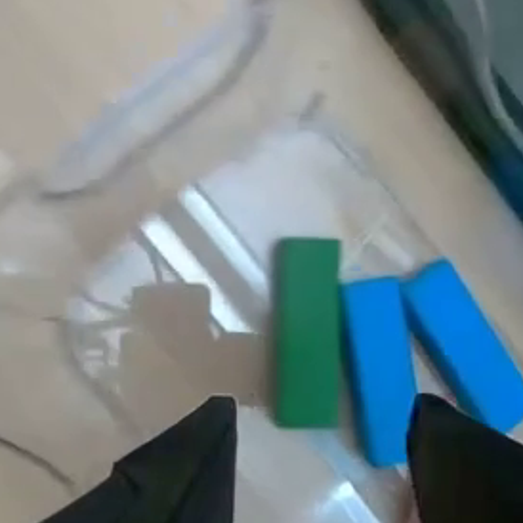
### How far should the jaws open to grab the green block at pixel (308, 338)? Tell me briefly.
That'd be about 2.5 cm.

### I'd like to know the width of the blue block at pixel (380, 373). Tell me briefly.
2.5 cm or so.

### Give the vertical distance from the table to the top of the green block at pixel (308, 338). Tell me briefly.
It reaches 1.8 cm.

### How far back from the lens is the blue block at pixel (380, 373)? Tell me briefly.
About 24.5 cm from the camera.

